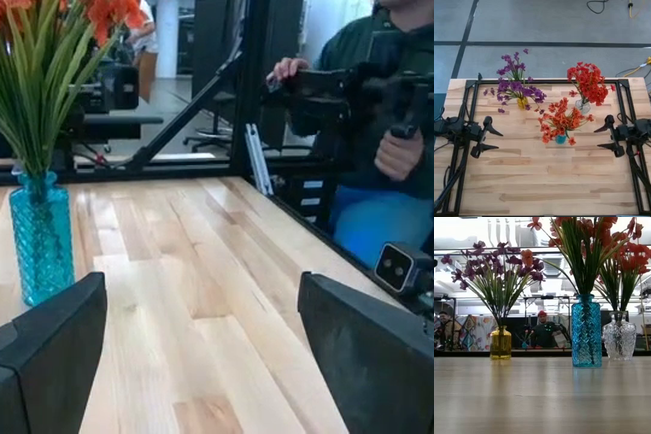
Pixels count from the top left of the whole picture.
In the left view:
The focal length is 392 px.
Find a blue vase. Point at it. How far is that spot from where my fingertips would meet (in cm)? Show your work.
Where the fingertips would meet: at (207, 289), depth: about 11.0 cm
Blue vase: at (42, 246), depth: about 37.0 cm
Ahead = object depth - fingertip depth = 37.0 - 11.0 = 26.0 cm
Right of the fingertips: about -13.2 cm
Down from the fingertips: about 0.5 cm
Straight-line distance = sqrt(ahead^2 + right^2 + down^2) = sqrt(26.0^2 + (-13.2)^2 + 0.5^2) = 29.2 cm
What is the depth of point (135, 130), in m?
1.048
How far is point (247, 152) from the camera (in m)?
0.793
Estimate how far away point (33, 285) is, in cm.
38.4
